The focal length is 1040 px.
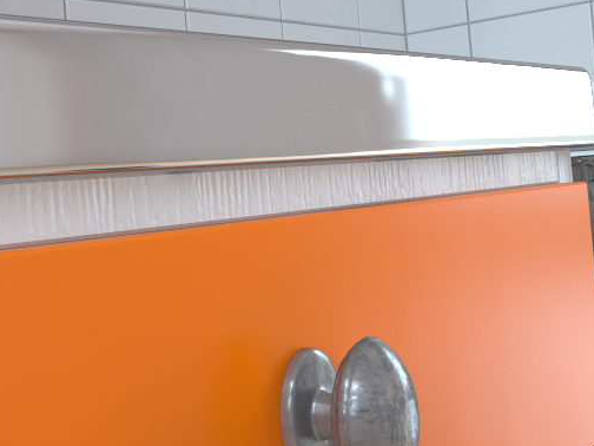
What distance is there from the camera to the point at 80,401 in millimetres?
215

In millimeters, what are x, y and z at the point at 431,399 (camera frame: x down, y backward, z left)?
(53, -326, -41)

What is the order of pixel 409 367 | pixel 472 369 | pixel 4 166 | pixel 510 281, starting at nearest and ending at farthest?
pixel 4 166
pixel 409 367
pixel 472 369
pixel 510 281

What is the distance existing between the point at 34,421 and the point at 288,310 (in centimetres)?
8

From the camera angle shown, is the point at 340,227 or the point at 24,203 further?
the point at 340,227

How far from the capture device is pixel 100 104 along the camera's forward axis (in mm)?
222

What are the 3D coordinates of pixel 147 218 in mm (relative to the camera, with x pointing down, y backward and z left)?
(-1, -248, 36)

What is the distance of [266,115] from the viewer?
0.27m

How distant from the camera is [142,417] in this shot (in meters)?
0.23

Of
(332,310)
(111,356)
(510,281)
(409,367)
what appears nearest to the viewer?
(111,356)

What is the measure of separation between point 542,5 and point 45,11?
75 cm

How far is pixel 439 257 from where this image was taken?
33 centimetres

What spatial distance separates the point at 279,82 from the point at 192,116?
0.04m

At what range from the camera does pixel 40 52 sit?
210mm

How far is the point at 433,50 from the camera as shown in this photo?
1.59 meters

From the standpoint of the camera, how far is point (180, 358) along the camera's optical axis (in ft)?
0.79

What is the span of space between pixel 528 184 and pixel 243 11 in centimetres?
94

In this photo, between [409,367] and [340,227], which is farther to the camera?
[409,367]

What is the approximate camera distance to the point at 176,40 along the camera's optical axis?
24cm

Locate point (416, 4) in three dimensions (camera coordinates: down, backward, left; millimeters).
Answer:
(-337, -1601, -184)

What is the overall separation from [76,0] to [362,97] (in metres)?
0.85

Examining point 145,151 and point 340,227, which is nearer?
point 145,151

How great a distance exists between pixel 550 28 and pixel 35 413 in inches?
54.0
